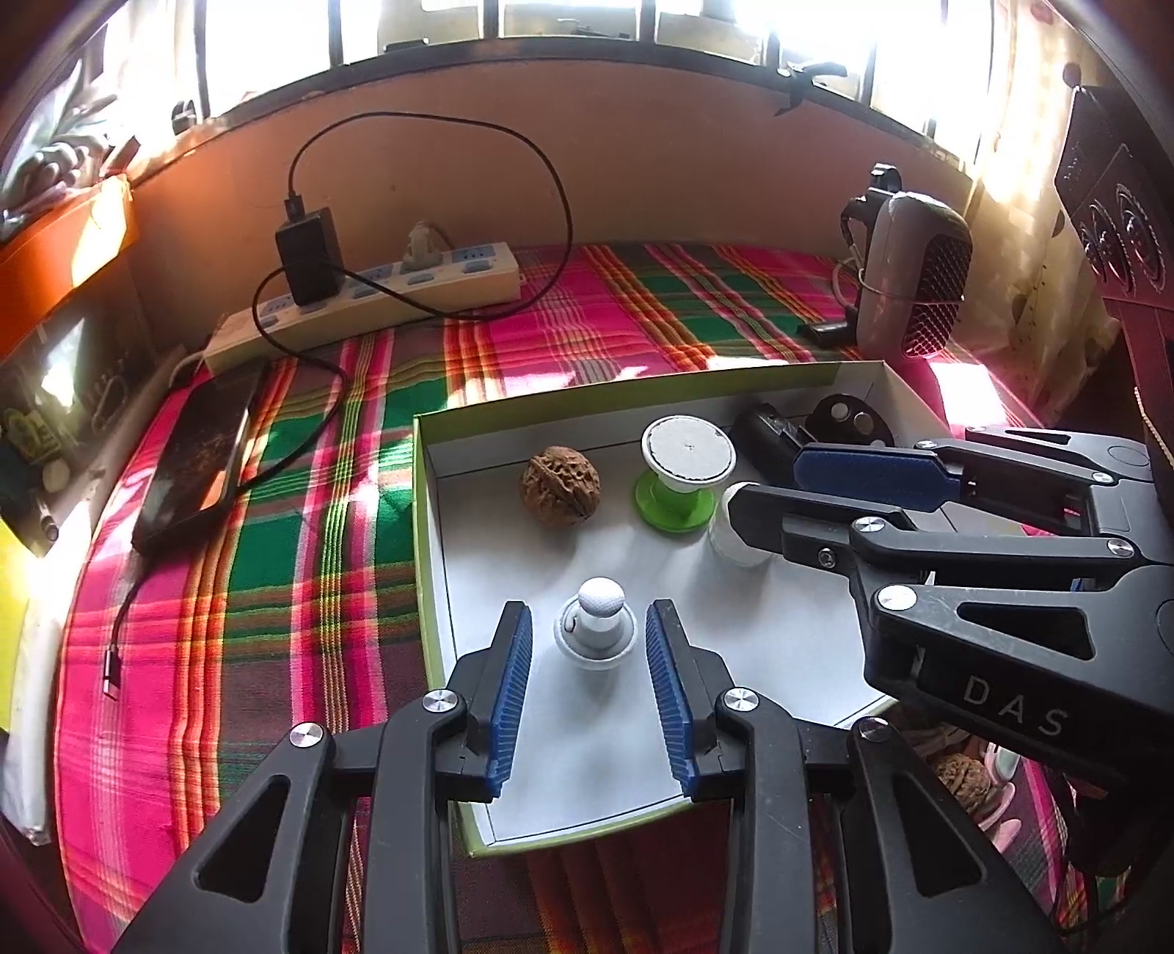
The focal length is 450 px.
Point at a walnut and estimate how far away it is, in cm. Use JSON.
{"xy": [560, 481], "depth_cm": 15.5}
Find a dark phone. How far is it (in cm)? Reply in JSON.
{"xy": [197, 475], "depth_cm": 17.2}
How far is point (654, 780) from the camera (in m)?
0.114
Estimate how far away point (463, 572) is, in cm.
15.7
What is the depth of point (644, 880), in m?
0.094
